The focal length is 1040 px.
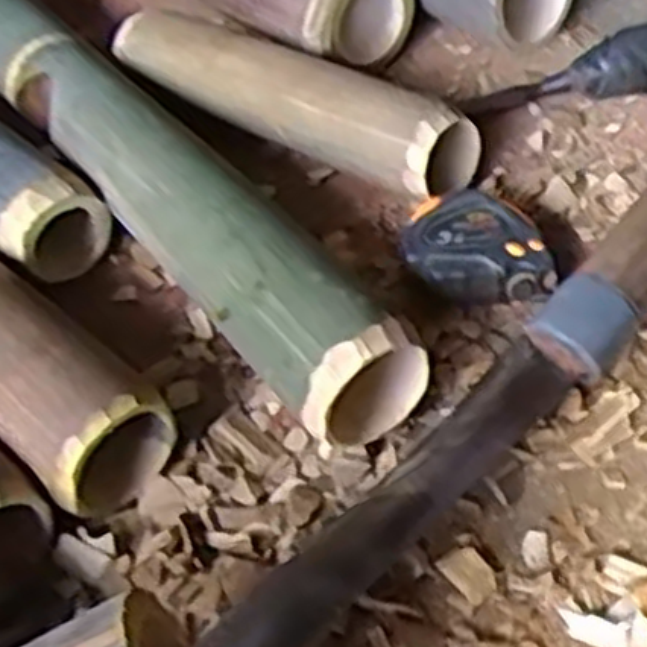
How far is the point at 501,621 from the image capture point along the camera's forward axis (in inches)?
16.77

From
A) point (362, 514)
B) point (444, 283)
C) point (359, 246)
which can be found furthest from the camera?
point (359, 246)

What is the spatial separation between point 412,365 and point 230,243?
0.105 m

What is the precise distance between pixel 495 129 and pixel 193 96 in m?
0.187

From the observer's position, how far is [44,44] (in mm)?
649

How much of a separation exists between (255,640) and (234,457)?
0.091 metres

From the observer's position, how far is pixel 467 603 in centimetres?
43.5

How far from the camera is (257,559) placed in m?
0.456

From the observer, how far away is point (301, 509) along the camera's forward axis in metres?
0.467

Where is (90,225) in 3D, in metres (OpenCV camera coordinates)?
(-0.124, -0.054, 0.578)

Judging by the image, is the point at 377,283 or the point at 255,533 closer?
the point at 255,533

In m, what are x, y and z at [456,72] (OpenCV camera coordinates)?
(0.081, -0.155, 0.627)

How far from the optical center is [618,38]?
0.570 metres

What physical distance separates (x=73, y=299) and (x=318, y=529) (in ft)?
0.635

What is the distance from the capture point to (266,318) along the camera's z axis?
463mm

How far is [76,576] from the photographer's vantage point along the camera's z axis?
466 millimetres

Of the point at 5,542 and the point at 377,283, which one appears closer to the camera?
the point at 5,542

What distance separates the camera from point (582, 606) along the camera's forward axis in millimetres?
418

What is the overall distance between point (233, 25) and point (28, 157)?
16.6cm

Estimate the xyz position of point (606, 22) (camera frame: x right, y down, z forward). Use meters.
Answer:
(0.184, -0.196, 0.648)

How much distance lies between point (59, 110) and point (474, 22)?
0.248 meters

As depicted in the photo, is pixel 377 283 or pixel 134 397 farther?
pixel 377 283

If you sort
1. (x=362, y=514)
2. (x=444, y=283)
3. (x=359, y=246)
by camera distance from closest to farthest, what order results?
1. (x=362, y=514)
2. (x=444, y=283)
3. (x=359, y=246)
